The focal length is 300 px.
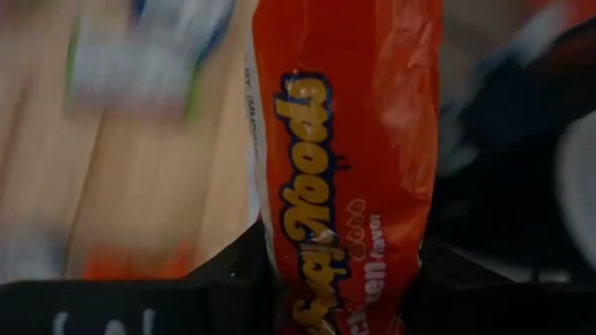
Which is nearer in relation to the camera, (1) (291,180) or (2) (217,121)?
(1) (291,180)

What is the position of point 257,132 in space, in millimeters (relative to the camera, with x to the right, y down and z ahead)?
(-9, -8, 63)

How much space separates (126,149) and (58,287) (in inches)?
14.75

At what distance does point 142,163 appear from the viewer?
36.5cm

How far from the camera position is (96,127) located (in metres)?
0.35

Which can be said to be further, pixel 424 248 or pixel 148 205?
pixel 148 205

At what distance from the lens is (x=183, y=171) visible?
383 mm

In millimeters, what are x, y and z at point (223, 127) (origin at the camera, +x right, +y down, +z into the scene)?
(-103, -59, 409)

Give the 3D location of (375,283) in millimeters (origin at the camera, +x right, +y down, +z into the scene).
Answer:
(16, 25, 65)

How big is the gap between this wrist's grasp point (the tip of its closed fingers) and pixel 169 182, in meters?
0.32

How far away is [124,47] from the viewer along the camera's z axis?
0.37m

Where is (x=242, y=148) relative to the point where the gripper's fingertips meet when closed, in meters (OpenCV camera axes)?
(-0.089, -0.049, 0.306)

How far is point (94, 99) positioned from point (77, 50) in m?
0.06

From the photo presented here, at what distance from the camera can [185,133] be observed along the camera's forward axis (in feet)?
1.28

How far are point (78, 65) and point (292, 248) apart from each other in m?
0.41

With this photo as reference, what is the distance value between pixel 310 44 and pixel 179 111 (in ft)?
1.23

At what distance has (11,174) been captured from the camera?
1.035 feet

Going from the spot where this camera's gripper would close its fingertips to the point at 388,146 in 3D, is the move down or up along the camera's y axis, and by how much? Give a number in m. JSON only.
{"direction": "up", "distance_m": 0.024}

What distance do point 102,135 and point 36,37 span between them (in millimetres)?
128

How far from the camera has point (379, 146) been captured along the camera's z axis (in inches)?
2.28

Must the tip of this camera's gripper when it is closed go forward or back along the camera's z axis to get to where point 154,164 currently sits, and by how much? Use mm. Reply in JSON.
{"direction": "forward", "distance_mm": 261}

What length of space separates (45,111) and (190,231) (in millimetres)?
209

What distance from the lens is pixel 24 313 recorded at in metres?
0.03

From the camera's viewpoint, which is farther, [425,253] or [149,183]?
[149,183]

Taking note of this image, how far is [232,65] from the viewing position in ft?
1.39
